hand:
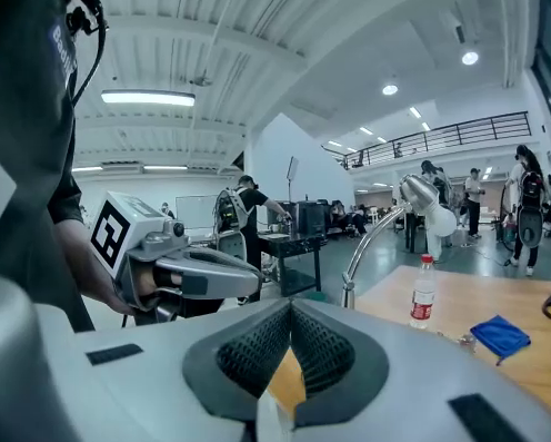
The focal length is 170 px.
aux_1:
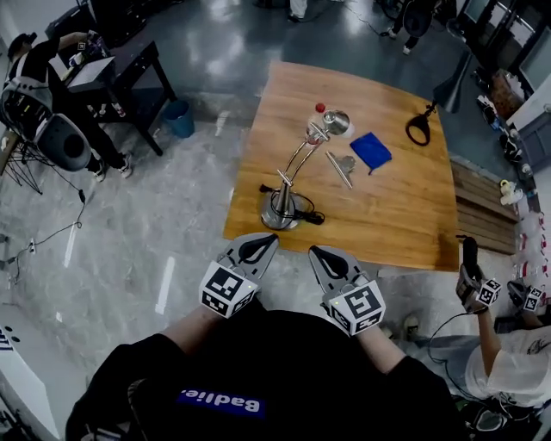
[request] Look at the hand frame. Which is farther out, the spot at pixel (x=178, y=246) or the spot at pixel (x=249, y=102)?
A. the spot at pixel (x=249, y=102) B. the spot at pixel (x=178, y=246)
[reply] A.
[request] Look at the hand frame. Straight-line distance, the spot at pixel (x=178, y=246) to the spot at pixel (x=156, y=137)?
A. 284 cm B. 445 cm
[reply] B.
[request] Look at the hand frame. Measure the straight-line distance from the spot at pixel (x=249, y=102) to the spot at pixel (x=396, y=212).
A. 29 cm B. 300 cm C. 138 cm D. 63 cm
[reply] B.
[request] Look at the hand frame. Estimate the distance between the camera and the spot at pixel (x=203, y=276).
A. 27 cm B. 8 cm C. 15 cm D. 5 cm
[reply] C.
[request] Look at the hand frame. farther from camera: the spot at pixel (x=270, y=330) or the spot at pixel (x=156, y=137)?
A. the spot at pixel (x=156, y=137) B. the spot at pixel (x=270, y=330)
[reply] A.
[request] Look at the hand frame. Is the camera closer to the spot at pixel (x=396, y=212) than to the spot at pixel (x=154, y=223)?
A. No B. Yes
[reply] A.
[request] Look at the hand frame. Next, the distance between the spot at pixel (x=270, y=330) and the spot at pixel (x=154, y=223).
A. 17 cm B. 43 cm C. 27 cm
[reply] A.
